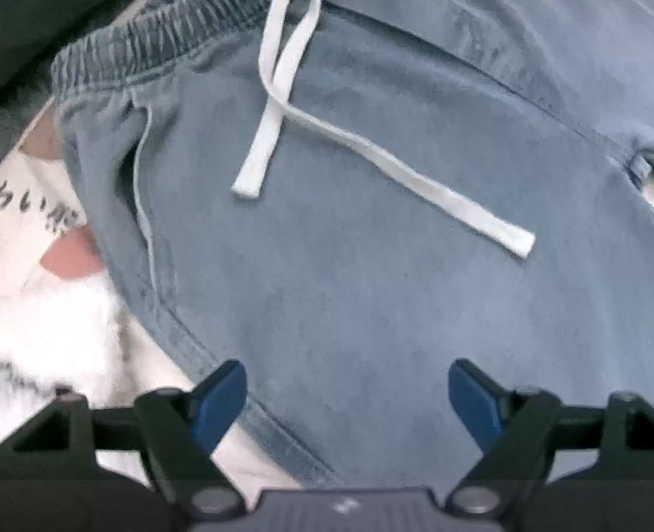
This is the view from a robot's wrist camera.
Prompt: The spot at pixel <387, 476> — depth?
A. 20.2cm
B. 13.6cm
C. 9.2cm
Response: A. 20.2cm

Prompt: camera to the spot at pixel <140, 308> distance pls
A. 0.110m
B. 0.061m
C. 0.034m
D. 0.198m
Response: D. 0.198m

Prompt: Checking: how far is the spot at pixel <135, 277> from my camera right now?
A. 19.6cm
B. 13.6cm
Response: A. 19.6cm

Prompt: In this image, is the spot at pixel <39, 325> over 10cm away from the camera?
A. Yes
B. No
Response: A. Yes

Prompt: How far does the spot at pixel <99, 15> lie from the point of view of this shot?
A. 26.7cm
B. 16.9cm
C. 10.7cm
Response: A. 26.7cm

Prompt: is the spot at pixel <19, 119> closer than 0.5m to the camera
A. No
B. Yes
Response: B. Yes

